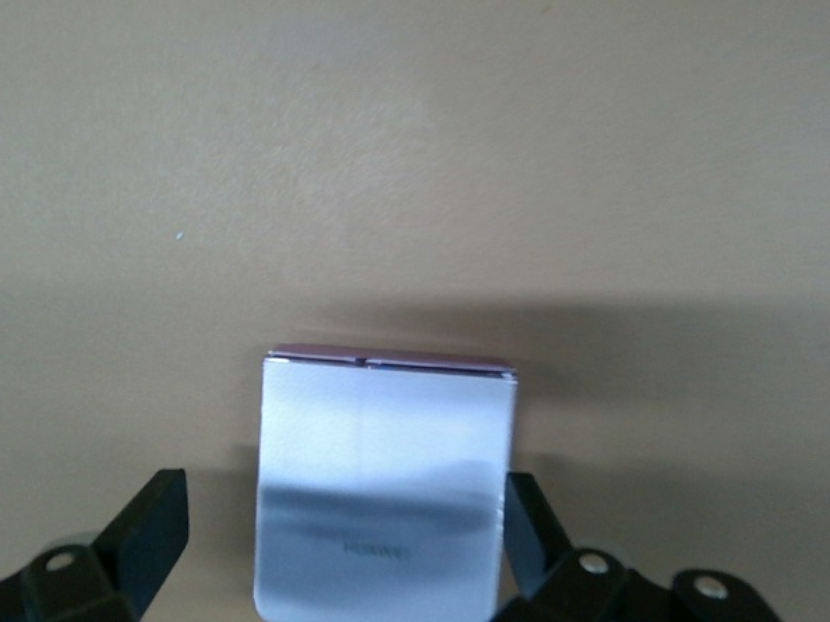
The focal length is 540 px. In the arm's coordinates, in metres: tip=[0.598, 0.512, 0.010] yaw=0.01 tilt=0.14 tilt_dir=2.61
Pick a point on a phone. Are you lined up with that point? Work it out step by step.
Phone: at (385, 481)
Where the gripper would land: (351, 485)
Gap right in the image ~ 0.011 m
Gap up in the image ~ 0.003 m
Image right, in the arm's axes = (cos(yaw), sin(yaw)) = (cos(0.01), sin(0.01)) = (1.000, 0.010)
Image up, in the arm's axes = (-sin(yaw), cos(yaw)) = (-0.010, 1.000)
Move = gap right * image right + gap up * image up = 0.011 * (1.000, 0.010) + 0.003 * (-0.010, 1.000) = (0.011, 0.003) m
New position = tip + move = (0.598, 0.512) + (0.011, 0.003) = (0.609, 0.515) m
Distance to move = sqrt(0.011**2 + 0.003**2) = 0.011 m
Lined up (within 0.02 m)? 0.011 < 0.02, so yes
